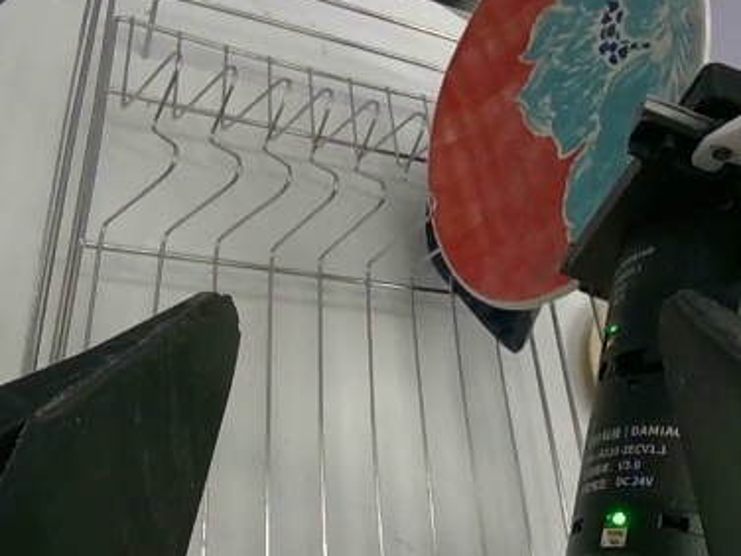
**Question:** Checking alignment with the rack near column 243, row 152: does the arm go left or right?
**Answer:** left

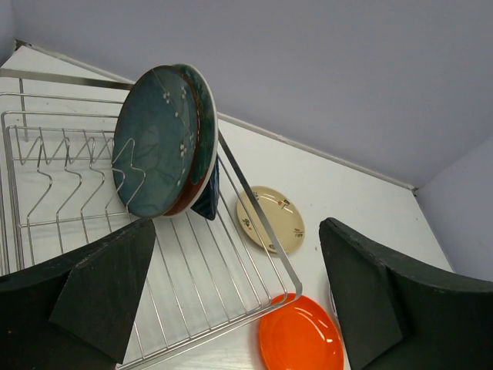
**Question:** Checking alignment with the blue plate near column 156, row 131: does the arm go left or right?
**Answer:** left

